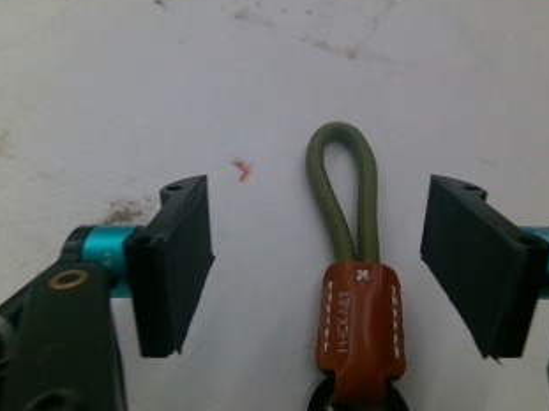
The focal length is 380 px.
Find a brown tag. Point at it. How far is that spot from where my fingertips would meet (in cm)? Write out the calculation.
Where the fingertips would meet: at (317, 224), depth ≈ 11.4 cm
Brown tag: at (360, 330), depth ≈ 10.9 cm
Ahead = object depth - fingertip depth = 10.9 - 11.4 = -0.5 cm
Right of the fingertips ≈ 1.2 cm
Down from the fingertips ≈ 3.0 cm
Total distance = √(ahead² + right² + down²) = √((-0.5)² + 1.2² + 3.0²) = 3.3 cm
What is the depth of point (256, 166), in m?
0.158
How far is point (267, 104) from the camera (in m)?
0.178
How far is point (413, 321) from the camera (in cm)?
12.4
